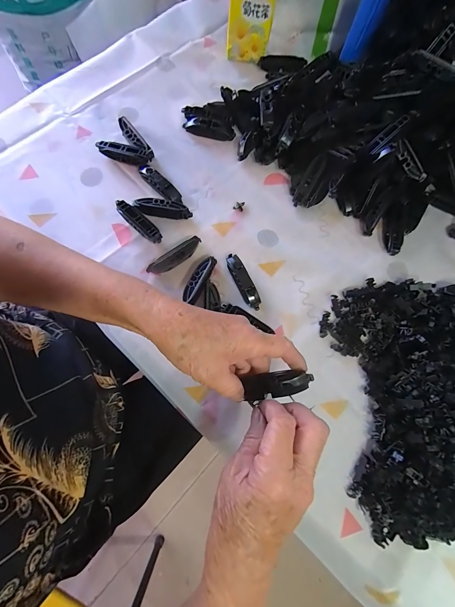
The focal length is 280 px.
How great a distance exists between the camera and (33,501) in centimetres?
23.8

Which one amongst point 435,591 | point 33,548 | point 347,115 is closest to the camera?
point 33,548

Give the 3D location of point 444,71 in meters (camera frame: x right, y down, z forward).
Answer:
(0.284, -0.303, 0.364)

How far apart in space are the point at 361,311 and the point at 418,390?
11.2 centimetres

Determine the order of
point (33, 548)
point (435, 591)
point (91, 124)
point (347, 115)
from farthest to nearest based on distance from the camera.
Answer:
point (91, 124), point (347, 115), point (435, 591), point (33, 548)

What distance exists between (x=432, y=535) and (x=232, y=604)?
9.80 inches

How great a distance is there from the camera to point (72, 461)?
29.1cm

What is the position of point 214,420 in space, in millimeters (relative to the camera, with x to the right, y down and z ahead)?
(-16, 142, 339)

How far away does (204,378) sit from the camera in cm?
23.2

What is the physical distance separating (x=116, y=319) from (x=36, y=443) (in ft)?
0.488

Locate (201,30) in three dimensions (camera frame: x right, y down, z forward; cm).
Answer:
(-4.5, -47.1, 48.1)

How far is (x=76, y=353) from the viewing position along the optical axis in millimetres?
368

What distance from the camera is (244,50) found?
0.463 metres

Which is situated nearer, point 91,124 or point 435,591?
point 435,591

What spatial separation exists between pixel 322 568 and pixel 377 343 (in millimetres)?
801

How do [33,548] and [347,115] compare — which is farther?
[347,115]

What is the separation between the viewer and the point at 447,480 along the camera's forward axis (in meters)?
0.298

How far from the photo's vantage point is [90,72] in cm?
45.1

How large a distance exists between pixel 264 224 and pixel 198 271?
0.399ft

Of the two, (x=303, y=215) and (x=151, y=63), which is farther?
(x=151, y=63)

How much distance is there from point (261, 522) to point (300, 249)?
317mm

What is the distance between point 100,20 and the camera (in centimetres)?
69.3

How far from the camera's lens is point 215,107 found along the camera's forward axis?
1.428ft
